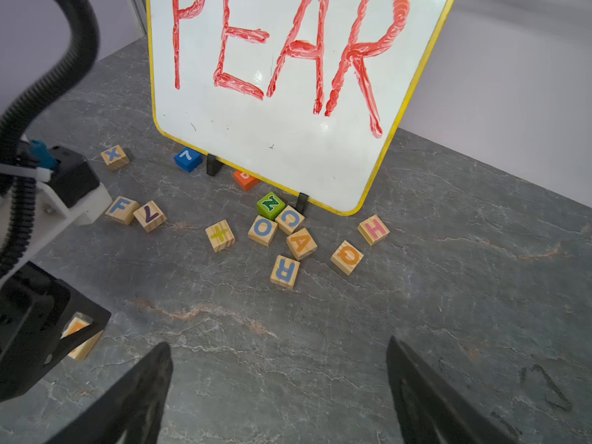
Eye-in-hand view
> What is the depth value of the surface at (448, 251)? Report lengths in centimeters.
Roughly 36.1 centimeters.
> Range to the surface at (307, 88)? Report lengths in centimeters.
Roughly 29.0 centimeters.
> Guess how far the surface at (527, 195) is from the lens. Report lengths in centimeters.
Roughly 42.9 centimeters.
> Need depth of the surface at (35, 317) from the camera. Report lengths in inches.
Roughly 5.3 inches.
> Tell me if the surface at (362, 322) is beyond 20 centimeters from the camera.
Yes.
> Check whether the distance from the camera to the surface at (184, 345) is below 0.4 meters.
Yes.
